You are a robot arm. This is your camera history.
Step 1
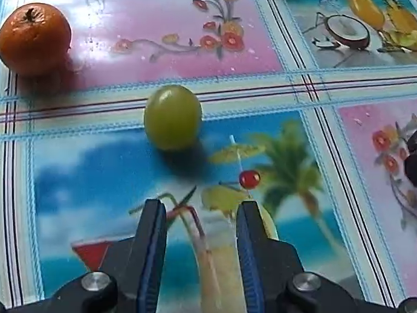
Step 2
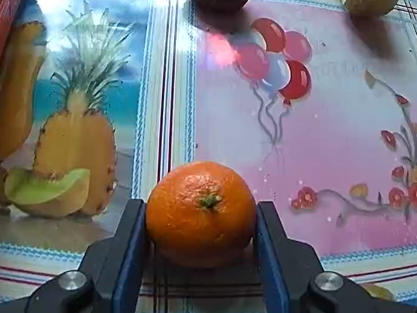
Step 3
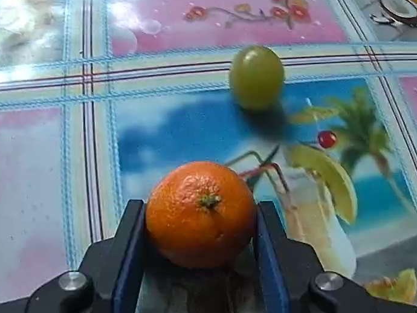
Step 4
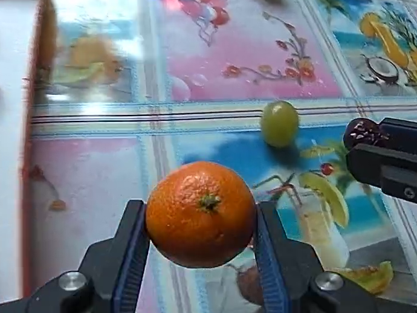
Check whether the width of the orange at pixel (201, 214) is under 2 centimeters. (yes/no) No
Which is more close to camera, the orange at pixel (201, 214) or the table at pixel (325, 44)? The orange
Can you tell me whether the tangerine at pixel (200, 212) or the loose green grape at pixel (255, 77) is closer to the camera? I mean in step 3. The tangerine
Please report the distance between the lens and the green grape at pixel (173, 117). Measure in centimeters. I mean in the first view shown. About 14.0 centimeters
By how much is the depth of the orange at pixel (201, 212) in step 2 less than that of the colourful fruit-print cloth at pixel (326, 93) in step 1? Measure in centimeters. 8.4 centimeters
